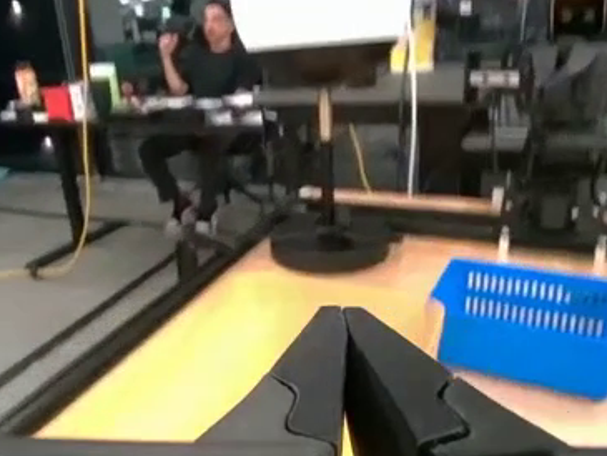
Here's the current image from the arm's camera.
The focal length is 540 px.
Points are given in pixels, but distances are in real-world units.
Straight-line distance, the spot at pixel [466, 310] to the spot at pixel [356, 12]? 12.5 inches
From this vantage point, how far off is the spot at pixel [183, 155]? 119.0 inches
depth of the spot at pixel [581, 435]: 14.9 inches
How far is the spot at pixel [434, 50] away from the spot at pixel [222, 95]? 50.0 inches
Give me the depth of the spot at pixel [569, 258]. 25.7 inches
